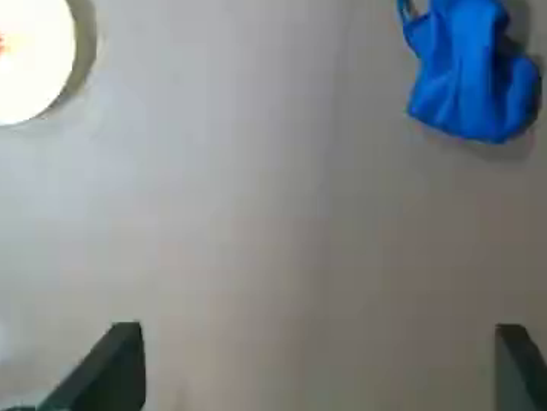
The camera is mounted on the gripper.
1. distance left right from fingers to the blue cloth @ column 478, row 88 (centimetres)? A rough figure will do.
12 cm to the right
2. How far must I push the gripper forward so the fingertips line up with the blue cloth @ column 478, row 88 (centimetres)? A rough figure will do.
39 cm
